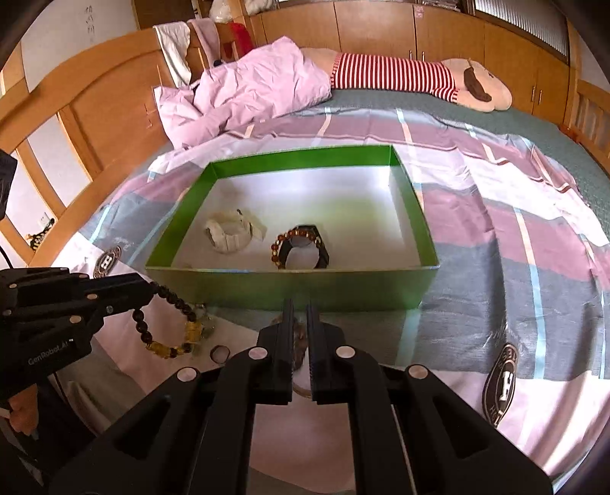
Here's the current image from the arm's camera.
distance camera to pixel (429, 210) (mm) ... 287
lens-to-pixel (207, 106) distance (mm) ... 568
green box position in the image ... (305, 285)
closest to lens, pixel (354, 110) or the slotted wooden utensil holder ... not in frame
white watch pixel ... (232, 232)
